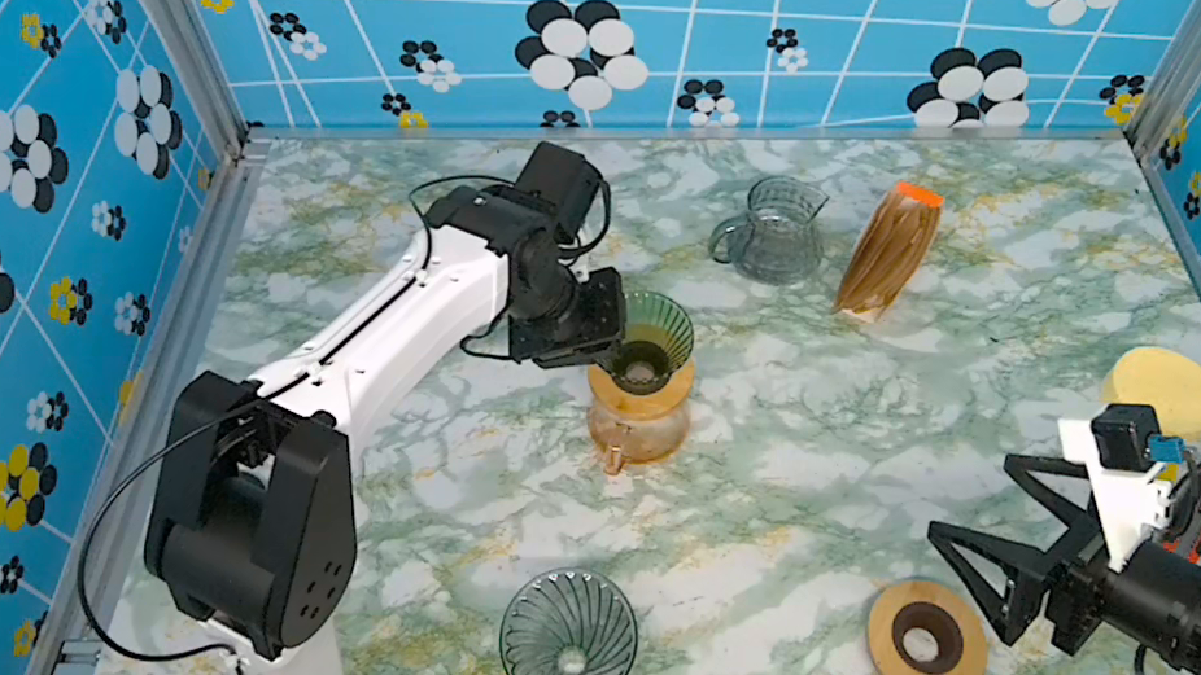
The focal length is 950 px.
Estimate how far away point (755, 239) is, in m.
1.049
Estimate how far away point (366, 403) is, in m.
0.515
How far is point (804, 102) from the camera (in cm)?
124.6
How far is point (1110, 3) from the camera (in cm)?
112.0
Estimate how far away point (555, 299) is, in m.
0.741
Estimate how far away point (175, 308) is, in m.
1.124
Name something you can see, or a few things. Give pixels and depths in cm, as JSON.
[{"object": "amber glass carafe", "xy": [620, 441], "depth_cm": 95.8}, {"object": "grey glass dripper", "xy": [567, 639], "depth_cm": 82.1}, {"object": "grey glass carafe", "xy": [777, 239], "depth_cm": 103.5}]
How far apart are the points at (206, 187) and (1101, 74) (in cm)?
114.4
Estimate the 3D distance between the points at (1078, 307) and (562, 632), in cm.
66.1
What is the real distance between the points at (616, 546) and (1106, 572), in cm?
45.1
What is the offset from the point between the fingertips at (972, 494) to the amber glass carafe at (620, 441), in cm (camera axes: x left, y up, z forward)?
24.3, -3.5, 30.5
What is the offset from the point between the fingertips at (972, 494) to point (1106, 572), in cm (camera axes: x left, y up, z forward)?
-4.8, -2.1, -8.8
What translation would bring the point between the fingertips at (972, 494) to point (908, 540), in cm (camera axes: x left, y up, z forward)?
-2.8, -11.4, 24.3
